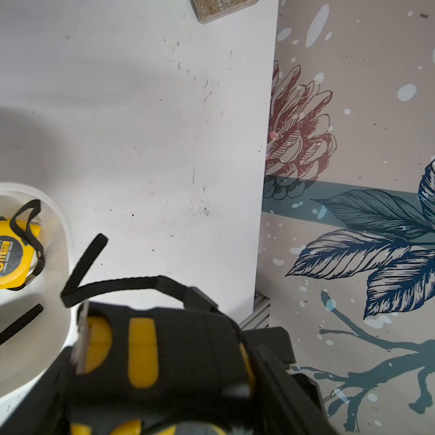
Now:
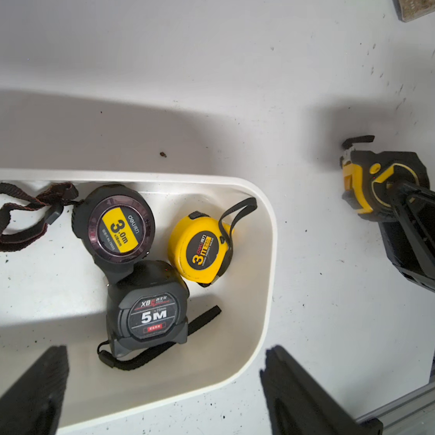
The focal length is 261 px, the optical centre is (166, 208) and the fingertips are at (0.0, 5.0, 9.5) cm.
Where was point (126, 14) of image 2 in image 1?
out of view
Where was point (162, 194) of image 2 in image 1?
out of view
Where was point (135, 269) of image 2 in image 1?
out of view
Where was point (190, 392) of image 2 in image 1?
out of view
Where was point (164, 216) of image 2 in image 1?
out of view
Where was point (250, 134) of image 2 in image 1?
[55, 127]
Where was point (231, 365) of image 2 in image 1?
[44, 360]
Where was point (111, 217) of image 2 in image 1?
out of view
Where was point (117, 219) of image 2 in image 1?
out of view
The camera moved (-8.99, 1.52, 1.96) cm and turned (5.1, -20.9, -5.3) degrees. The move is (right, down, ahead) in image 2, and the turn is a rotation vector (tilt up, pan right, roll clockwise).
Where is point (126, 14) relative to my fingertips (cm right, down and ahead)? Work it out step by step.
Match in image 1: out of view, so can't triangulate
Depth ≈ 21.2 cm
Right of the camera ≈ -3.3 cm
Down from the camera ≈ -14.7 cm
Offset = (right, down, depth) − fingertips = (-3.3, -14.7, 21.2) − (0.0, 5.0, 9.5) = (-3.3, -19.7, 11.7) cm
Is that point where the fingertips would close? no
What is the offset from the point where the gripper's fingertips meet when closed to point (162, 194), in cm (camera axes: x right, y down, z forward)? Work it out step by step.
Match in image 1: out of view, so can't triangulate
Depth ≈ 24.3 cm
Right of the camera = (x − centre x) × depth ÷ focal length = (162 − 166) × 24.3 ÷ 261 = -0.4 cm
Down from the camera = (y − centre y) × depth ÷ focal length = (194 − 208) × 24.3 ÷ 261 = -1.3 cm
Offset = (right, down, depth) − fingertips = (-0.4, -1.3, 24.3) − (0.0, 5.0, 9.5) = (-0.4, -6.3, 14.8) cm
Is that point where the fingertips would close? no
